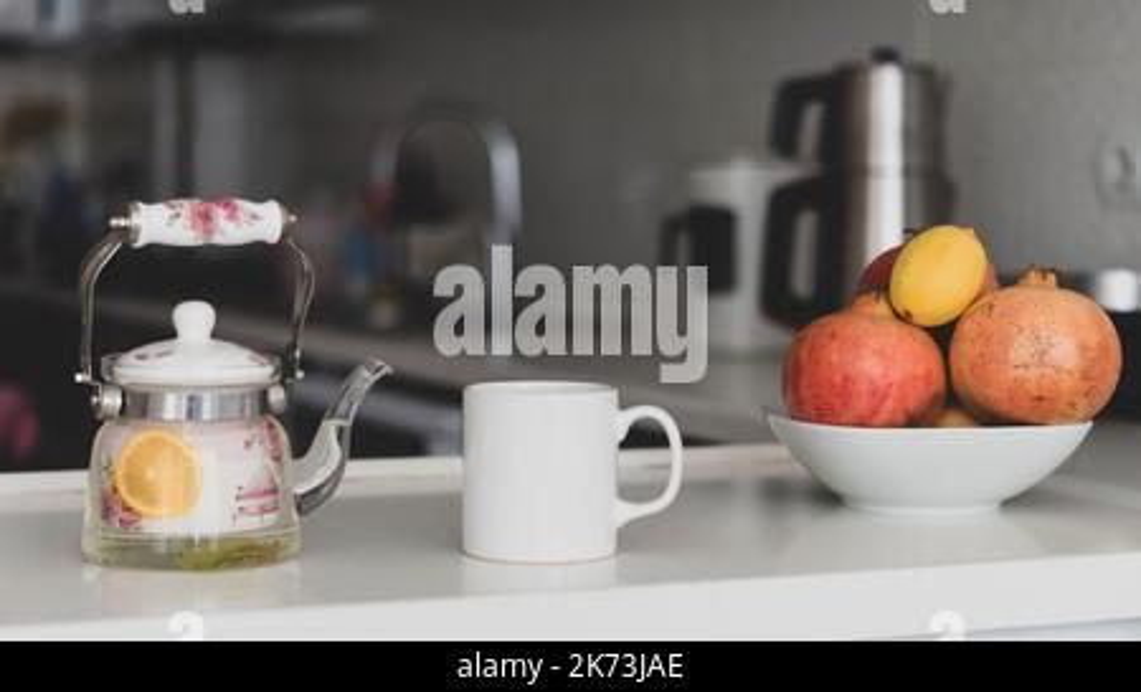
Prompt: Give me the depth of the white bowl near <929, 462>. Answer in feet.
Response: 5.8 feet

Prompt: In three-dimensional space, how far apart are the pomegranate near <1035, 353> and the white ceramic mug near <551, 470>? Answer in feet.
Response: 1.0 feet

Prompt: From where this photo was taken, how far away is the pomegranate near <1035, 353>? Answer in feet.
Response: 5.7 feet

Prompt: The spot at <736, 64> or the white glass teapot near <204, 416>: which one is farther away from the camera?
Response: The spot at <736, 64>

